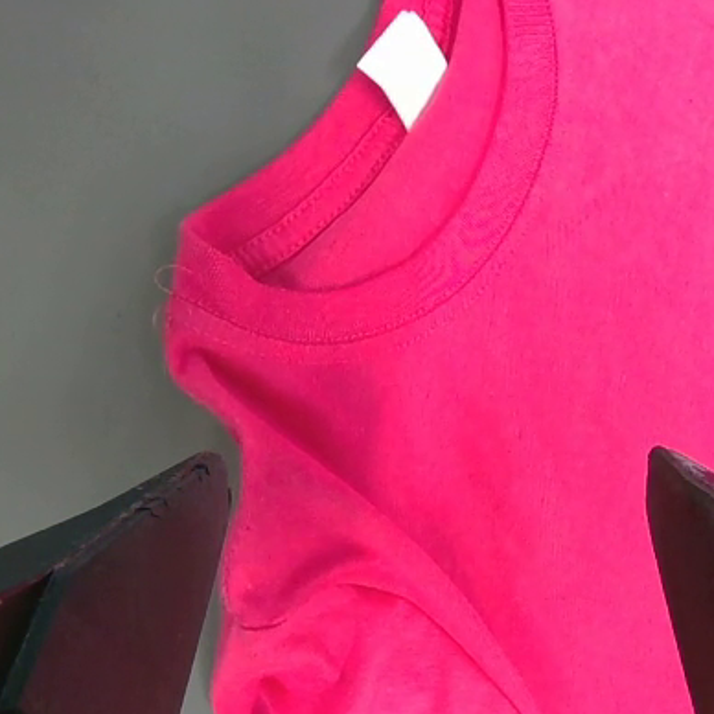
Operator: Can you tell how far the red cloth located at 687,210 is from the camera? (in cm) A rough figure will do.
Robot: 27 cm
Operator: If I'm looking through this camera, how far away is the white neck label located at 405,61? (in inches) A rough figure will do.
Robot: 9 in
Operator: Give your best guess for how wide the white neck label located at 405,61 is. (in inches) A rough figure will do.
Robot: 1 in
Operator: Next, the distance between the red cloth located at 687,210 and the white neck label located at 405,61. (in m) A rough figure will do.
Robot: 0.12 m
